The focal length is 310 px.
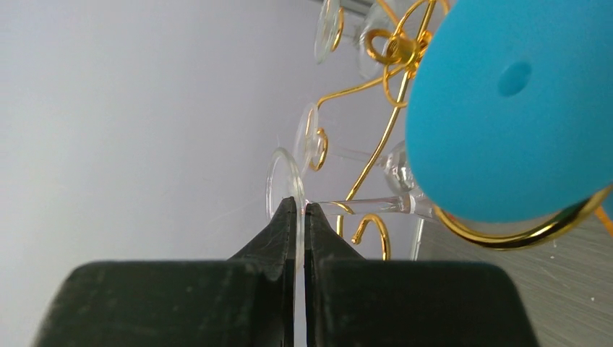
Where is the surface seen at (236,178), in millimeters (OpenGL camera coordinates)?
(-134, -7, -580)

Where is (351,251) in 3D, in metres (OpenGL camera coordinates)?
(0.012, -0.022, -0.088)

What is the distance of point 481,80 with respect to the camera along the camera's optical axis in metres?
0.084

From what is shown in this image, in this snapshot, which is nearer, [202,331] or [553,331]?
[202,331]

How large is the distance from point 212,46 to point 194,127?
146 mm

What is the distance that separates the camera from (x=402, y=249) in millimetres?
662

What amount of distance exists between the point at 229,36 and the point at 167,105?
164 mm

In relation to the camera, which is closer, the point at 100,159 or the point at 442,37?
the point at 442,37

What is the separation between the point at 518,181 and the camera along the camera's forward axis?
0.066 m

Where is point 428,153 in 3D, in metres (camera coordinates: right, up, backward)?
(0.037, 0.006, -0.095)

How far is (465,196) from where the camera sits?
7.8 centimetres

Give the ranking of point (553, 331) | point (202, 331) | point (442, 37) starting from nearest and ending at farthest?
1. point (202, 331)
2. point (442, 37)
3. point (553, 331)

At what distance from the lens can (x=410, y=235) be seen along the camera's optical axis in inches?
25.46

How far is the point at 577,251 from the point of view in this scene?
0.354 metres

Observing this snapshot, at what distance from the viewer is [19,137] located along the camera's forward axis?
47.9 cm

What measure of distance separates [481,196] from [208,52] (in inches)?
22.28

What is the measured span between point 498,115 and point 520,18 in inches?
0.93

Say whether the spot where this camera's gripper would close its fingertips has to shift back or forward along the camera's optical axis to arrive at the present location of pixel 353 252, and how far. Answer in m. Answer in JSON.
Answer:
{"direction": "back", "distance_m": 0.062}

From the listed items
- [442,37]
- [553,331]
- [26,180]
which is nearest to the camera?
[442,37]

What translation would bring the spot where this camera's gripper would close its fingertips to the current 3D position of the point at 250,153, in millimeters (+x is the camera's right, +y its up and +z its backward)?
(-105, 56, -434)

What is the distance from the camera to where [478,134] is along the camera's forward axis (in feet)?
0.264

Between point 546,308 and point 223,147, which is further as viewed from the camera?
point 223,147

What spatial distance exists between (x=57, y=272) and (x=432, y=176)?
634 millimetres

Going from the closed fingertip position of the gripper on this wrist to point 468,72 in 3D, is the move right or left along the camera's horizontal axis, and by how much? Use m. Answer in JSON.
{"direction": "right", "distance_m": 0.049}

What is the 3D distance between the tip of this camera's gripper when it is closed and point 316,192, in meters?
0.478

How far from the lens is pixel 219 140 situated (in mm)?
566

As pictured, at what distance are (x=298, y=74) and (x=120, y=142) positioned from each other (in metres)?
0.336
